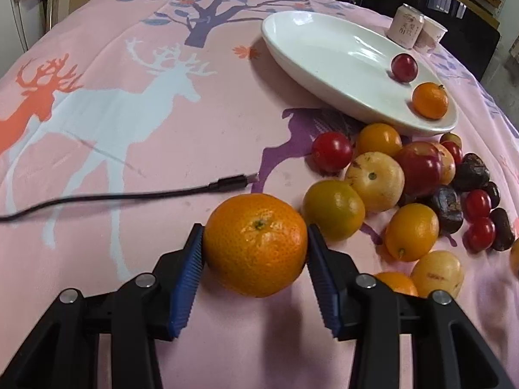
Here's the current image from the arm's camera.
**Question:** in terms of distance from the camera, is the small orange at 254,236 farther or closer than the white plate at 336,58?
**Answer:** closer

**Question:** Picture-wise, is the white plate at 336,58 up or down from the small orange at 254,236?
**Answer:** up

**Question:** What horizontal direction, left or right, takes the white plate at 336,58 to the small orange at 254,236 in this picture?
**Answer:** left

